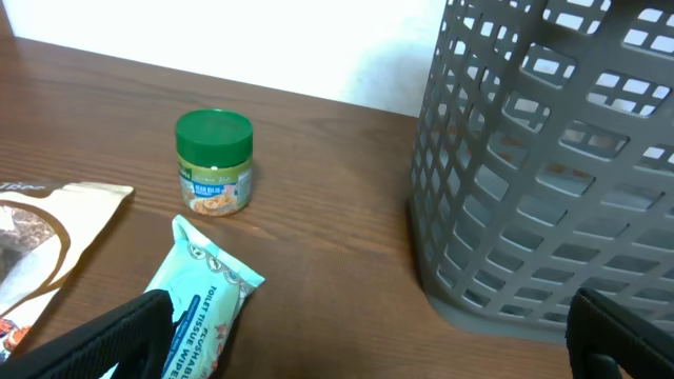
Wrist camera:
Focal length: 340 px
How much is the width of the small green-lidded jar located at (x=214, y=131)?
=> approx. 2.3 in
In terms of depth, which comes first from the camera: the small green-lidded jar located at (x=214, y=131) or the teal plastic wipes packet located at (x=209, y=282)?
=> the teal plastic wipes packet
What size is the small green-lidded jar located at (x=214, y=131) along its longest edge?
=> approx. 3.9 in
